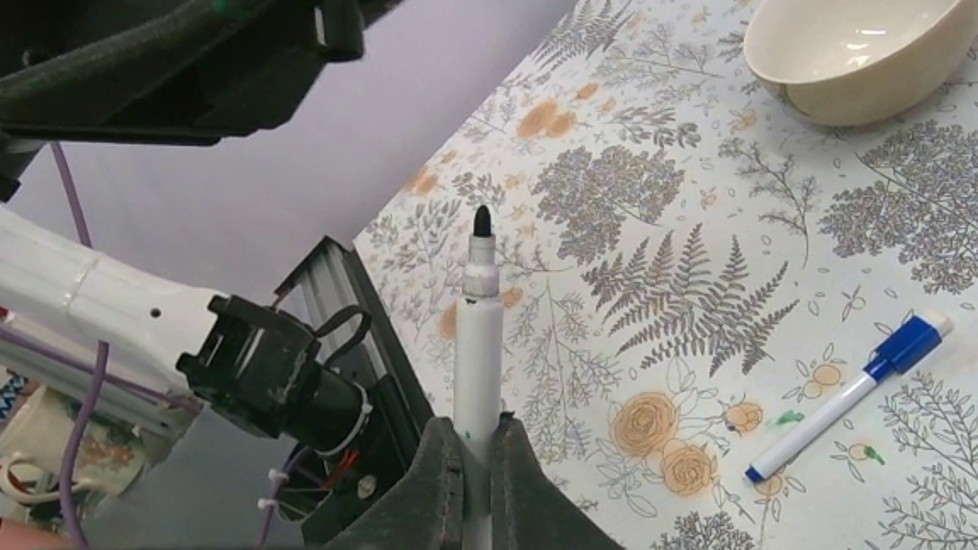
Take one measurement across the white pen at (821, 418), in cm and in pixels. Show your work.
Physical size ≈ 11.2 cm
Opposite edges: (751, 480), (941, 316)
Size in the image = √((941 − 751)² + (480 − 316)²) = 251 px
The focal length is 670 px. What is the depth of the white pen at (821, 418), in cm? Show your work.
Depth = focal length × physical size / size in the image = 670 × 11.2 / 251 = 29.9 cm
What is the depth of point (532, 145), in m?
0.61
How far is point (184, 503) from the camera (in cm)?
70.1
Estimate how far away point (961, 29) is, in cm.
31.7
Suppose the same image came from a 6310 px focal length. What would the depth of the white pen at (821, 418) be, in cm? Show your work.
Depth = focal length × physical size / size in the image = 6310 × 11.2 / 251 = 281.6 cm
